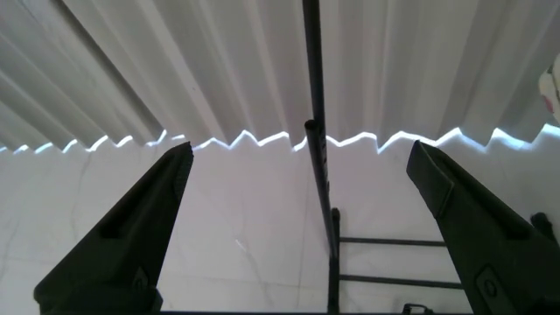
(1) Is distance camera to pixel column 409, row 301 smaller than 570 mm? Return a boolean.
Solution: false
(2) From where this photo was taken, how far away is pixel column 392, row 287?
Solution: about 964 mm
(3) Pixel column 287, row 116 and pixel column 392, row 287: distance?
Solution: about 795 mm
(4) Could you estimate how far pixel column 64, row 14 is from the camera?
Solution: about 1041 mm
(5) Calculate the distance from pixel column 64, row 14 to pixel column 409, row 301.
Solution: about 1590 mm
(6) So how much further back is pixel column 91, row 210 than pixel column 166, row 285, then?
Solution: about 275 mm
